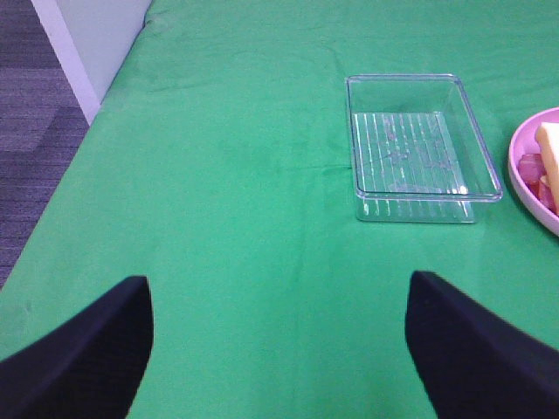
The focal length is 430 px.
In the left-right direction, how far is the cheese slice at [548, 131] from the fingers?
Looks like 11 in right.
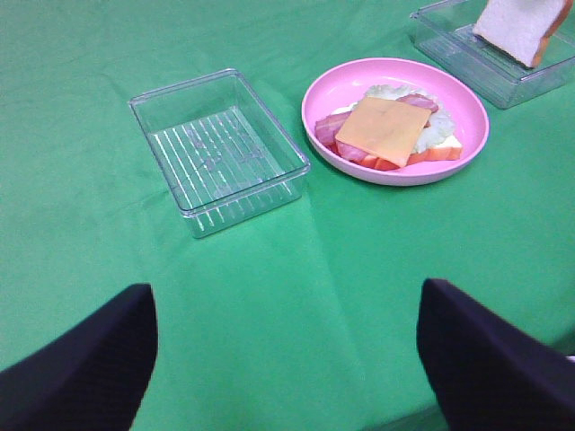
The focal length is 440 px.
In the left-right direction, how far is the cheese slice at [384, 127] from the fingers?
Looks like 5 in right.
